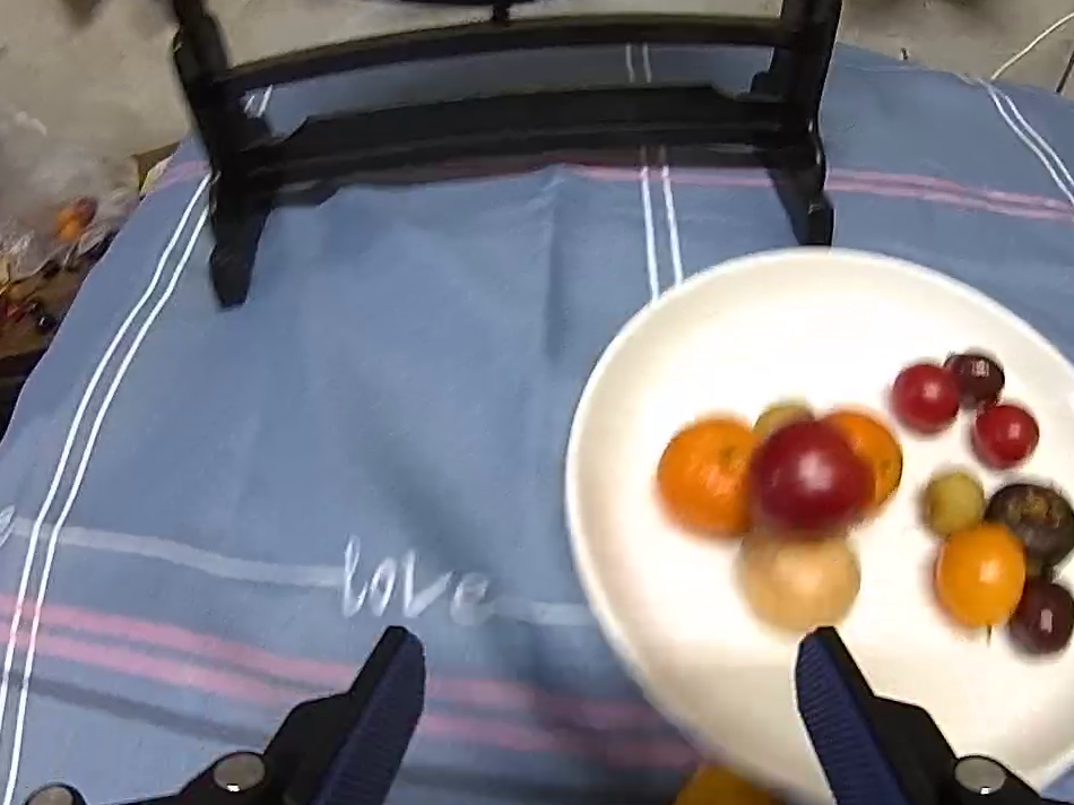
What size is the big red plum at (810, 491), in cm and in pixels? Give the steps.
Real size ≈ 3.8 cm
Opposite edges: (810, 414), (810, 535)
Size in the image = 535 − 414 = 121 px
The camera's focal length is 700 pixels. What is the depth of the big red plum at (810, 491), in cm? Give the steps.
Depth = focal length × real size / size in the image = 700 × 3.8 / 121 = 22.0 cm
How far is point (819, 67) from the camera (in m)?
0.335
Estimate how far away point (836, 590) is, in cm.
22.6
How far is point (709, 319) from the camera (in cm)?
30.5
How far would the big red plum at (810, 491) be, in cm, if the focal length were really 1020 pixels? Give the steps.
Depth = focal length × real size / size in the image = 1020 × 3.8 / 121 = 32.0 cm
